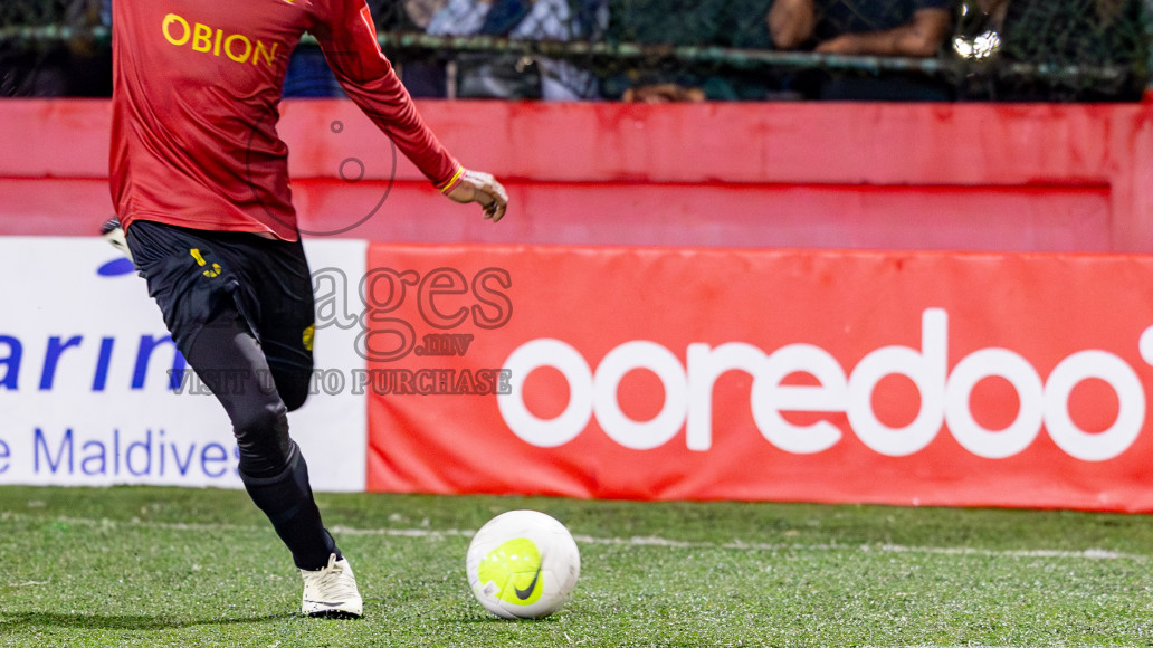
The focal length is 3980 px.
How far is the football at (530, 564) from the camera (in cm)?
975.8
